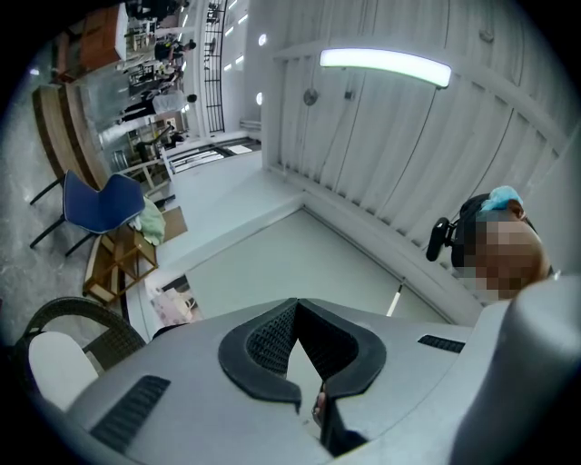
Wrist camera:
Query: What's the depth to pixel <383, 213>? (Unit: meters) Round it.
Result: The depth is 1.5 m.
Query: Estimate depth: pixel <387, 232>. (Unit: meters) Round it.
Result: 1.4 m.
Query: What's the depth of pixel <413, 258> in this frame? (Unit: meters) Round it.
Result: 1.2 m, roughly.
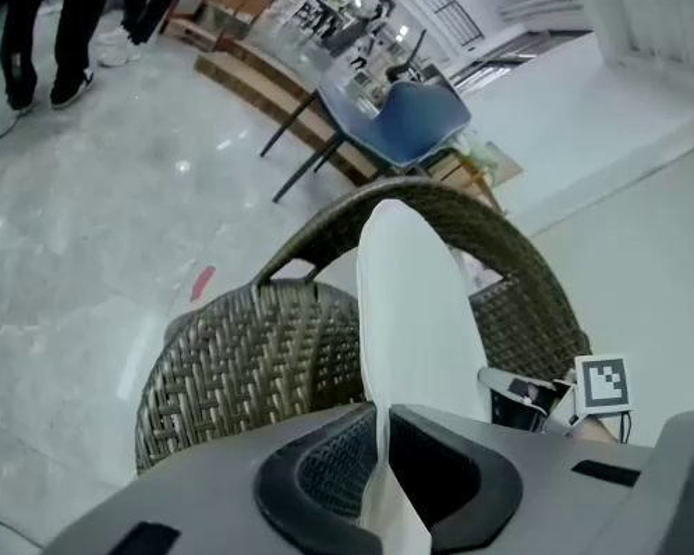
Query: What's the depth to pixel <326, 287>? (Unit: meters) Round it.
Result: The depth is 0.3 m.
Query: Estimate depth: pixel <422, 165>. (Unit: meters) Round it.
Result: 1.2 m.
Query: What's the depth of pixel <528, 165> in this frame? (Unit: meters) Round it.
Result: 1.0 m, roughly.
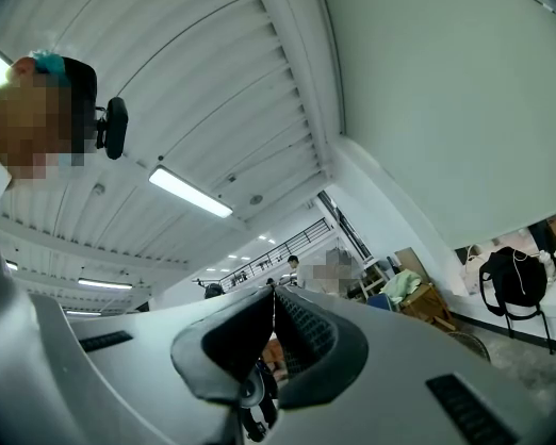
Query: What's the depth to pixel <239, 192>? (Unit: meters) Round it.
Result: The depth is 2.4 m.
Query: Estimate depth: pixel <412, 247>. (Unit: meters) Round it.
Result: 1.5 m.
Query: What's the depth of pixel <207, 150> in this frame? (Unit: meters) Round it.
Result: 1.5 m, roughly.
